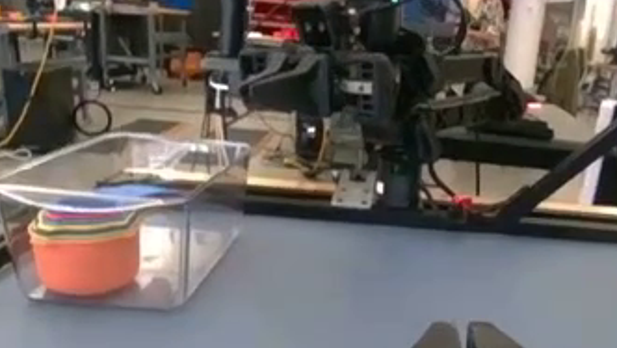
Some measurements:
Q1. Need the camera-distance difference: the surface at (x=62, y=97) minus the surface at (x=121, y=341). I need it in centimeters.
A1. about 399.4 cm

Q2. Can you tell how far the surface at (x=324, y=26) is from the camera? I need it in centimeters.
A2. about 61.7 cm

Q3. How far off is the surface at (x=456, y=311) from whoever took this picture? I need it in centimeters.
A3. about 51.8 cm

Q4. Tell me the distance between the surface at (x=121, y=341) and the surface at (x=456, y=311). I need it in centimeters.
A4. about 27.5 cm

